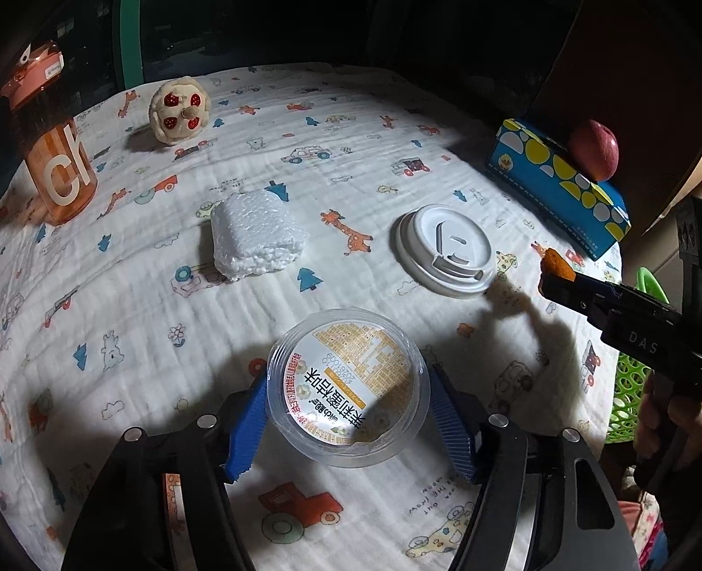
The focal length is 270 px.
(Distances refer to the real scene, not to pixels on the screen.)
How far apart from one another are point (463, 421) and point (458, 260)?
138mm

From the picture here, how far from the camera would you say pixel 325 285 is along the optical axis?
17.9 centimetres

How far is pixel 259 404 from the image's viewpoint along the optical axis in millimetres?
91

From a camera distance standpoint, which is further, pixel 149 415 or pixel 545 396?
pixel 545 396

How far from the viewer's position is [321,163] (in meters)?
0.26

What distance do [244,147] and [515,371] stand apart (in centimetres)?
33.2

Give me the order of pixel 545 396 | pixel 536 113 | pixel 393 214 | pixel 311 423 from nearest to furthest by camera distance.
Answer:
pixel 311 423 < pixel 545 396 < pixel 393 214 < pixel 536 113

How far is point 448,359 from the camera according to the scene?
0.16m

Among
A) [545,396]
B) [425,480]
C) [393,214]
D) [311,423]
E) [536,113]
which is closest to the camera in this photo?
[311,423]

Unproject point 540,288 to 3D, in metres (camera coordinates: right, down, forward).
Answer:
(0.143, 0.000, 0.171)

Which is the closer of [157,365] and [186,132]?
[157,365]

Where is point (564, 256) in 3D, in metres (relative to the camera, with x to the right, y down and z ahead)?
(0.257, -0.038, 0.253)

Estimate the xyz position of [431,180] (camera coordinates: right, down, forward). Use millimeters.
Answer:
(89, -116, 276)

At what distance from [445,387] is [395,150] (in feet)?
0.95

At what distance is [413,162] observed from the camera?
0.29 m

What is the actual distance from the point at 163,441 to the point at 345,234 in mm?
180

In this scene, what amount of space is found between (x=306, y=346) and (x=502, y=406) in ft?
0.46

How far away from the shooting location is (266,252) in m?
0.16

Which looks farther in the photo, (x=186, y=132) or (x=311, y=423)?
(x=186, y=132)

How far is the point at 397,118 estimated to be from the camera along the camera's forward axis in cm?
36.8

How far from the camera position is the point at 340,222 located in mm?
214

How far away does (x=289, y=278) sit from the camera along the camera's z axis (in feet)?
0.58

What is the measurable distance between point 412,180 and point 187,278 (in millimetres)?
233
